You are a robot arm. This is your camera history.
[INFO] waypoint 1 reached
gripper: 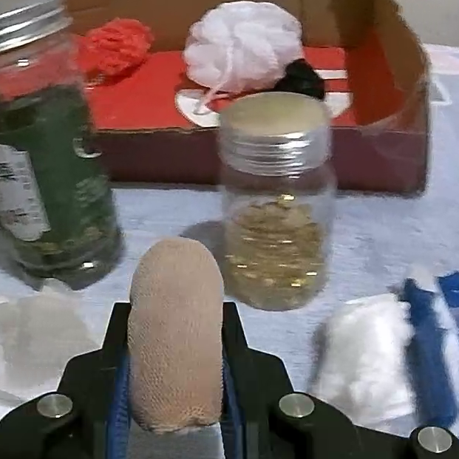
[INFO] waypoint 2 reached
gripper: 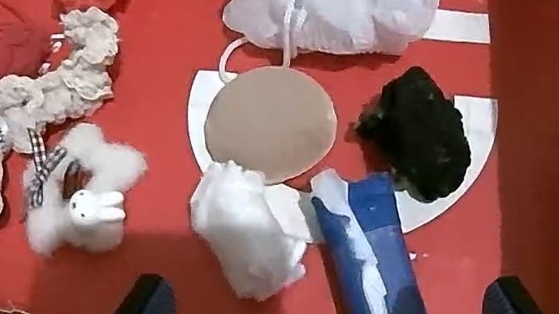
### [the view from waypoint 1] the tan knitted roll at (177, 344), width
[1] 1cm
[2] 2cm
[2]

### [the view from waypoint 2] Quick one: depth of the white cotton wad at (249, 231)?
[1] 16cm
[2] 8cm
[1]

